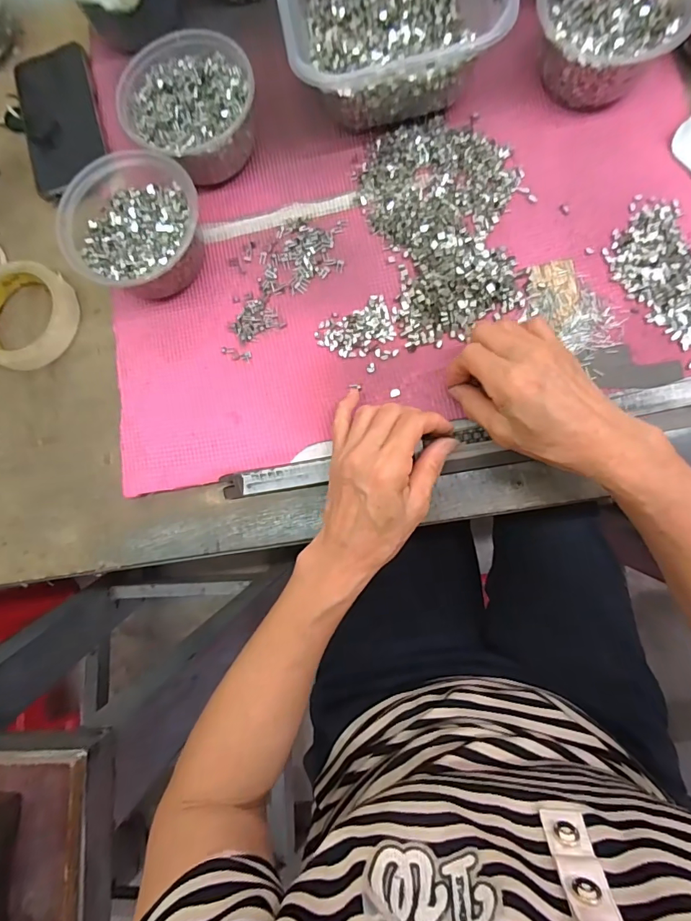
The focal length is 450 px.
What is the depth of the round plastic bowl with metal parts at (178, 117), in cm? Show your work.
Opposite edges: (195, 28), (195, 186)
Physical span ≈ 14.0 cm
Apparent span = 186 − 28 = 158 px
Depth = focal length × physical span ÷ apparent span = 450 × 14.0 ÷ 158 = 39.9 cm
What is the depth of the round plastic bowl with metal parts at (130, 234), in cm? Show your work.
Opposite edges: (145, 150), (145, 300)
Physical span ≈ 12.9 cm
Apparent span = 300 − 150 = 150 px
Depth = focal length × physical span ÷ apparent span = 450 × 12.9 ÷ 150 = 38.7 cm
